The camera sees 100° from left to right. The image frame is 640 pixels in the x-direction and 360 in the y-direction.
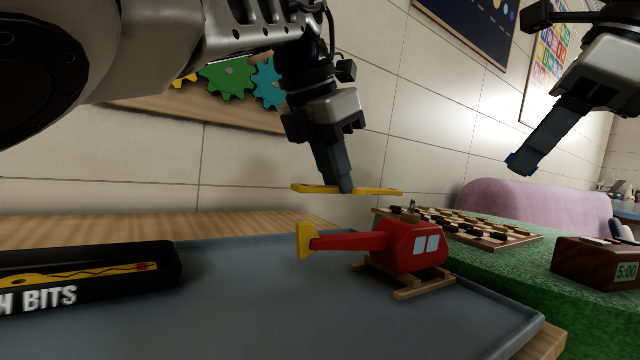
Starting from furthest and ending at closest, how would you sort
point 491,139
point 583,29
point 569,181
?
1. point 569,181
2. point 583,29
3. point 491,139

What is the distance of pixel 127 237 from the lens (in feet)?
1.361

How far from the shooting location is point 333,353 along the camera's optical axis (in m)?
0.222

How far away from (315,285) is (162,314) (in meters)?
0.162

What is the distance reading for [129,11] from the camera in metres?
0.090

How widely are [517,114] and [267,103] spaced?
158.0 centimetres

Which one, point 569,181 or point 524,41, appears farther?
point 569,181

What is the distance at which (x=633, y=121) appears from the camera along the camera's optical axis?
3135 mm

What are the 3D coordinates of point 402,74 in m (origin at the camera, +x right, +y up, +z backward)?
(0.283, 0.362, -0.935)

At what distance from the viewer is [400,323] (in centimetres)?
27.7

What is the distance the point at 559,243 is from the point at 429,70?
2.569ft

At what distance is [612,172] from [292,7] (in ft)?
15.170

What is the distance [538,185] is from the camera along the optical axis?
1.367 meters

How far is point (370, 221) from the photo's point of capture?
3.157ft

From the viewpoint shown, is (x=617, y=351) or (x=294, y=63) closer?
(x=294, y=63)

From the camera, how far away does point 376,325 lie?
0.268 m

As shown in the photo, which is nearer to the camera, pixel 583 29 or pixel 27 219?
pixel 27 219

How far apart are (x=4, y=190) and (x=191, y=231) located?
287 mm

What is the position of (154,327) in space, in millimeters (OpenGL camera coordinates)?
(-136, -121, -224)

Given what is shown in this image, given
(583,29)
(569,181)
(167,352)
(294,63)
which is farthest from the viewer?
(569,181)

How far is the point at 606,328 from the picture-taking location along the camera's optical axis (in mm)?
338

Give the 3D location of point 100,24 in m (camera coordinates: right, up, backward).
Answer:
(-0.056, 0.040, -0.070)

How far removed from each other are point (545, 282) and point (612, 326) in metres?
0.074
